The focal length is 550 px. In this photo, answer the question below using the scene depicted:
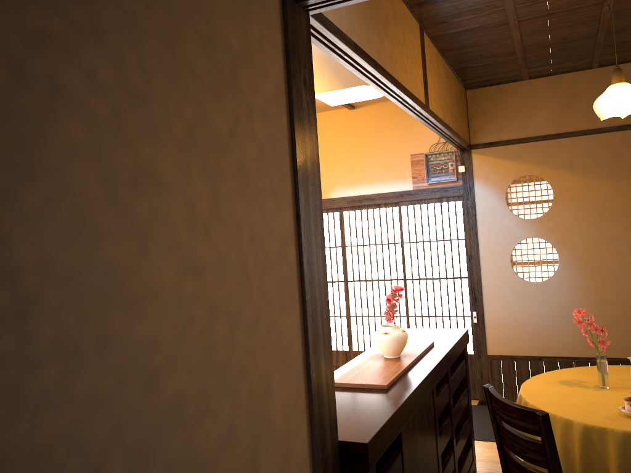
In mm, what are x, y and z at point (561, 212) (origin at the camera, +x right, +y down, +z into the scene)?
(2261, -79, 5030)

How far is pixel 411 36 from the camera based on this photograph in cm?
337

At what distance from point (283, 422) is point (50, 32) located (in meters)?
1.14

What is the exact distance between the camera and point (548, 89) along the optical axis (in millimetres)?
5081

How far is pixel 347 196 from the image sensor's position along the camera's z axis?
5890mm

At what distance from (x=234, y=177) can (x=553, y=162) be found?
14.4 feet

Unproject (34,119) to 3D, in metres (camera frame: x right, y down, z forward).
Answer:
(-0.45, -0.16, 0.88)

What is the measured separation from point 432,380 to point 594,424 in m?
0.77

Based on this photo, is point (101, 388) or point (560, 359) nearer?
point (101, 388)

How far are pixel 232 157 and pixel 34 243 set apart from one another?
2.04 feet

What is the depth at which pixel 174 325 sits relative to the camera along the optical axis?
3.77ft

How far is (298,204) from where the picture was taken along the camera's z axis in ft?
5.64

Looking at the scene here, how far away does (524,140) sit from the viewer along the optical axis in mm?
5153

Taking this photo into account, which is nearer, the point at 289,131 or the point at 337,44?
the point at 289,131

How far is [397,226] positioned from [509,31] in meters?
4.09

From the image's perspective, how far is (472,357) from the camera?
536 cm

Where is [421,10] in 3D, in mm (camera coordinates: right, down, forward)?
(660, -1315, 3409)

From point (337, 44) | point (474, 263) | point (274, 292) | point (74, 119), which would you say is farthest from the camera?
point (474, 263)

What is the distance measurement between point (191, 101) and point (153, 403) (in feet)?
2.18

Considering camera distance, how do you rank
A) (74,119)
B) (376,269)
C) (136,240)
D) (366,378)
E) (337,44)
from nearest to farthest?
(74,119)
(136,240)
(337,44)
(366,378)
(376,269)

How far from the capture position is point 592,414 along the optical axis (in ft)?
8.97

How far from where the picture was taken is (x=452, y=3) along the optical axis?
3.34 m

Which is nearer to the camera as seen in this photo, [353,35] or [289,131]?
[289,131]
